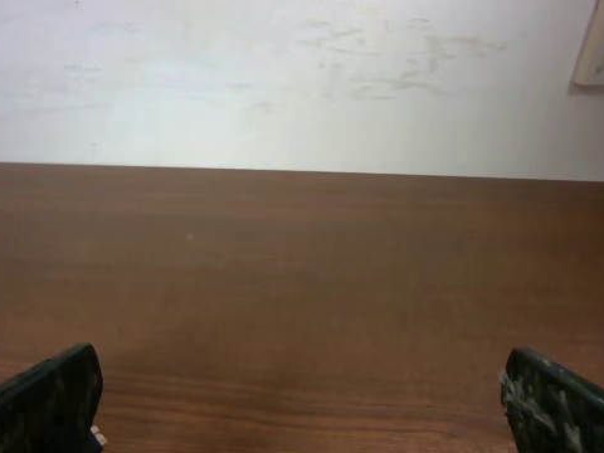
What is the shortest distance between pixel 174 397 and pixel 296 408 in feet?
0.279

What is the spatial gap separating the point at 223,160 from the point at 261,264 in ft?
0.860

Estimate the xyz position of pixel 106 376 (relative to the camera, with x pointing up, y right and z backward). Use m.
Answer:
(-0.109, -0.142, -0.296)

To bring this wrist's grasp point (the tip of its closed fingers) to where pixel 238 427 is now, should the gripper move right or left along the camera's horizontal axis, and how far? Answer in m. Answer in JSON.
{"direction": "left", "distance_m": 0.041}

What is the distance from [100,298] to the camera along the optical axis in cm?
37.0

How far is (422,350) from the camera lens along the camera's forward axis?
0.321 metres

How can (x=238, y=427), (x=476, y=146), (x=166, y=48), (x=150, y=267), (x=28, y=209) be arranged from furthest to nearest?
1. (x=476, y=146)
2. (x=166, y=48)
3. (x=28, y=209)
4. (x=150, y=267)
5. (x=238, y=427)

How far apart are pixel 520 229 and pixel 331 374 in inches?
12.55

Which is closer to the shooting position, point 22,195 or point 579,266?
point 579,266

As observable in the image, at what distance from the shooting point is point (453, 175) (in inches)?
24.28

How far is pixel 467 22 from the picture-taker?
51.1cm

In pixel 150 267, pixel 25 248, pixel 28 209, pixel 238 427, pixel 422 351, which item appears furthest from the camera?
pixel 28 209

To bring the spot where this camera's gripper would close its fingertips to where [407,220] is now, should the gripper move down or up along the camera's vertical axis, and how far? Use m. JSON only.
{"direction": "up", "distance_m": 0.041}

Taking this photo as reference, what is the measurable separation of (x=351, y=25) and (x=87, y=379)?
0.532 metres

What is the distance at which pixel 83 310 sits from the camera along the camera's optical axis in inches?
14.05

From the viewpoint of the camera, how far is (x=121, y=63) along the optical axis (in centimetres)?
56.1

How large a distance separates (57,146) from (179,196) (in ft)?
0.805

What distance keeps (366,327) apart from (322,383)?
0.068 m

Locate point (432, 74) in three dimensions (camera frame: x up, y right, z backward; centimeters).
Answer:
(20.4, 17.5, -54.5)

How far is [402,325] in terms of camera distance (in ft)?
1.134

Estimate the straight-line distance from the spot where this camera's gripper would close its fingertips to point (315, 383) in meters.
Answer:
0.214

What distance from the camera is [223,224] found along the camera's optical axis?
487 millimetres

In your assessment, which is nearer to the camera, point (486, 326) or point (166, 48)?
point (486, 326)

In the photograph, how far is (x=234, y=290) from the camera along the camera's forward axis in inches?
15.07

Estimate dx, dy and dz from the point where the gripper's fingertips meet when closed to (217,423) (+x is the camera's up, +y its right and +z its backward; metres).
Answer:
(-0.094, -0.055, -0.171)

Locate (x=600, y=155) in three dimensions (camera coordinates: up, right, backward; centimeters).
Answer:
(10.3, 43.5, -58.7)

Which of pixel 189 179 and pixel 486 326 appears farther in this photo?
pixel 189 179
